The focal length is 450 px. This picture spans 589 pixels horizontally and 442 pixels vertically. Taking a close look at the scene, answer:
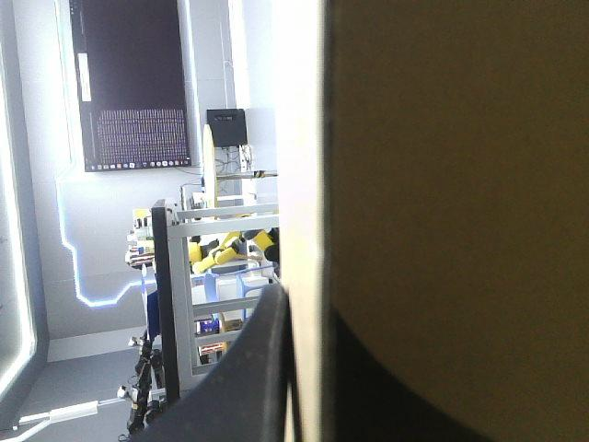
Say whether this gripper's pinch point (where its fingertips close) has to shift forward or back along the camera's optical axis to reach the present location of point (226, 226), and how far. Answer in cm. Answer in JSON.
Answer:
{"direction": "forward", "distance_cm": 122.7}

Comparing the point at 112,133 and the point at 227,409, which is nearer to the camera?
the point at 227,409

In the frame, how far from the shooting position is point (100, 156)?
14.902ft

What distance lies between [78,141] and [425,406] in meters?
4.942

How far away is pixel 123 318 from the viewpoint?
483.5cm

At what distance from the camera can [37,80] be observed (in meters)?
4.367

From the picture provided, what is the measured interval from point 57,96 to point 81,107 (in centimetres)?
23.7

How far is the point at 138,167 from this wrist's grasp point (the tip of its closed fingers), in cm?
476.9

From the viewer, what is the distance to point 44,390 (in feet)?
13.806

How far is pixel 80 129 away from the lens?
4.473 m

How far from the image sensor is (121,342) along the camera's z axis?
4.791 metres

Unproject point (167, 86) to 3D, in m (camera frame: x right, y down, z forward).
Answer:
(-1.235, -1.120, 4.551)

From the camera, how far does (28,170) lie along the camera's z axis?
14.537 ft

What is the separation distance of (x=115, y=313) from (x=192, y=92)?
8.010 feet

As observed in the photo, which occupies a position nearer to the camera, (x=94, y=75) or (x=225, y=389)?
(x=225, y=389)

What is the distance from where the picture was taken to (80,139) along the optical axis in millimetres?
4494

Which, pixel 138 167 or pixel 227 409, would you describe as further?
pixel 138 167

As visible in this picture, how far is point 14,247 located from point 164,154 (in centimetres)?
159.2

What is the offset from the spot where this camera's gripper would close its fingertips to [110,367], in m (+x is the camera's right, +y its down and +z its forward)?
(-1.748, 1.614, 4.334)

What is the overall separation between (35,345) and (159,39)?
3194mm

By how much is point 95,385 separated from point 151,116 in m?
2.587

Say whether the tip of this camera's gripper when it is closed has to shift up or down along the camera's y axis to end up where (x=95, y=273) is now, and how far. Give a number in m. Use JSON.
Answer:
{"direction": "down", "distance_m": 0.737}

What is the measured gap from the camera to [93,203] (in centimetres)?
460.2

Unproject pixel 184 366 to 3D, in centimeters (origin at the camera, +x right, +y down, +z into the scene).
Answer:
(-32.5, 51.1, 139.5)

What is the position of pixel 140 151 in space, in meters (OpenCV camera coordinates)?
(-1.517, -0.473, 4.597)
